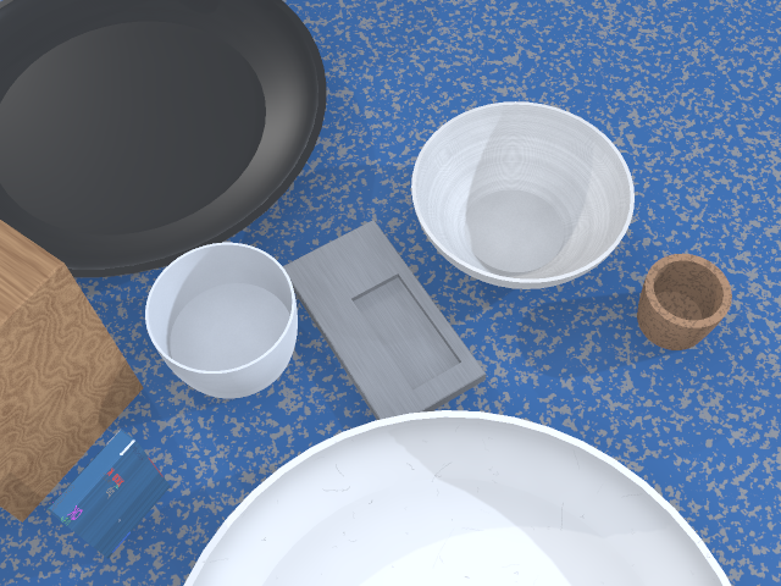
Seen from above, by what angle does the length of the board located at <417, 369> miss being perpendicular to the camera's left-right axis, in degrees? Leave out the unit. 30
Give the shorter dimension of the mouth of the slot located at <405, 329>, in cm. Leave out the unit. 3
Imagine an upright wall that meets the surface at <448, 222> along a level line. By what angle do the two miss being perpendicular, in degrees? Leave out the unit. 45
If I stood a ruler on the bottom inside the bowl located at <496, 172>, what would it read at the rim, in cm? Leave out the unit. 4
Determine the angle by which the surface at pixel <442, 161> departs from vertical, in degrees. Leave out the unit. 31
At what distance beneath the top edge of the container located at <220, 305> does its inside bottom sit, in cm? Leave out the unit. 3
